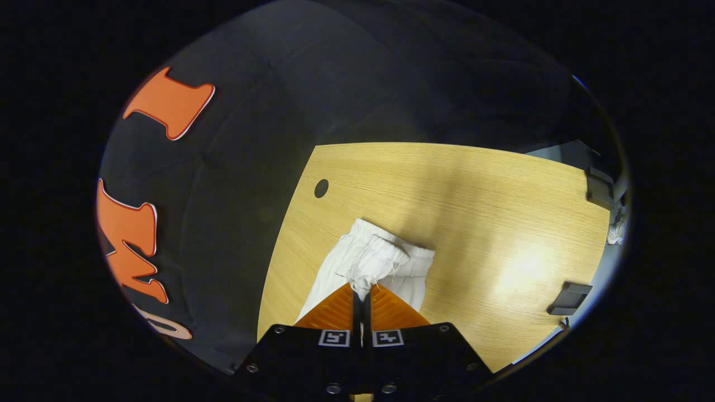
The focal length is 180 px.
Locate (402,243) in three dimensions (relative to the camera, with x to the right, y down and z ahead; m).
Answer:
(0.066, 0.065, 0.259)

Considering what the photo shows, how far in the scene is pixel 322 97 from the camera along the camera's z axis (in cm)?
50.1

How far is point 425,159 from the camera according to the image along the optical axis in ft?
0.980

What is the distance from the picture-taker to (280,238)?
1.735ft

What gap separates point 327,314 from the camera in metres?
0.089

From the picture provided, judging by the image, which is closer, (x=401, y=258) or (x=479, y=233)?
(x=401, y=258)

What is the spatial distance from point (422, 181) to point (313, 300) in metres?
0.356

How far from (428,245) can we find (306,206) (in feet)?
1.143

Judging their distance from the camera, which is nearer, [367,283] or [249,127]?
[367,283]

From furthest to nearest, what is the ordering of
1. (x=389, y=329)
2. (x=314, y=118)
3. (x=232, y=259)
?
1. (x=314, y=118)
2. (x=232, y=259)
3. (x=389, y=329)

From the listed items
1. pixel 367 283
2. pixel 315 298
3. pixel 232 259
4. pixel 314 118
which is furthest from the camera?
pixel 314 118

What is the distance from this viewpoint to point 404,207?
0.296 meters

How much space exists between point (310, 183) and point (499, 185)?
18.45 inches

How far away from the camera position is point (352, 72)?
0.443 m

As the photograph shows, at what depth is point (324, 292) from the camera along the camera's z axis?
318mm

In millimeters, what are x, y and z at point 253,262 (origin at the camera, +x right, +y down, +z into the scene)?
(-353, 216, 498)

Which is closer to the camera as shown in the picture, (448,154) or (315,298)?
(448,154)

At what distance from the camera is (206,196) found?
332 millimetres

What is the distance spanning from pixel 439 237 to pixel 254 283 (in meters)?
0.621

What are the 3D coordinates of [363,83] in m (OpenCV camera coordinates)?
(0.018, -0.473, 0.477)

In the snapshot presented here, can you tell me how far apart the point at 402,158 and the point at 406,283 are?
0.254 metres

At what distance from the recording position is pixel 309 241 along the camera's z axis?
16.65 inches
